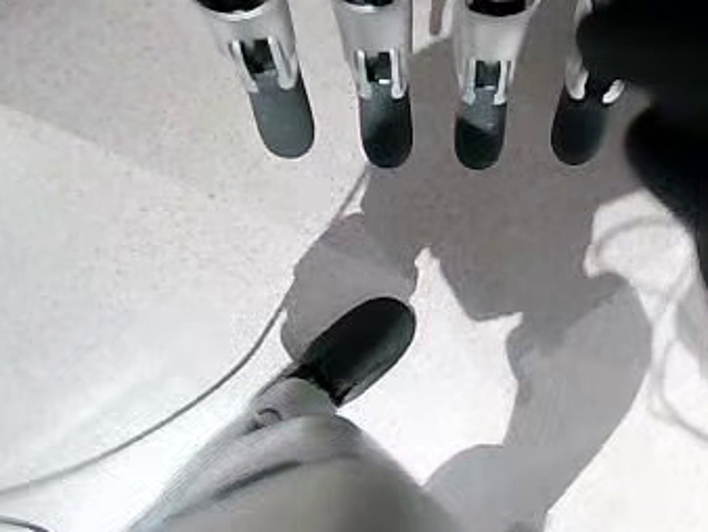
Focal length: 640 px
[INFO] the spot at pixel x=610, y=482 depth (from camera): 65.5 centimeters
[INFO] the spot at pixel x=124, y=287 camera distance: 65.0 centimeters
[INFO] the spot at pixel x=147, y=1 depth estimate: 68.6 centimeters
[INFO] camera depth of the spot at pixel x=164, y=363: 64.3 centimeters
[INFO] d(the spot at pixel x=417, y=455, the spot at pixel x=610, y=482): 21.6 centimeters
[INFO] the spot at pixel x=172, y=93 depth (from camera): 67.8 centimeters
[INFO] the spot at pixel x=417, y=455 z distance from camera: 65.4 centimeters
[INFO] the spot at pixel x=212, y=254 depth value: 66.2 centimeters
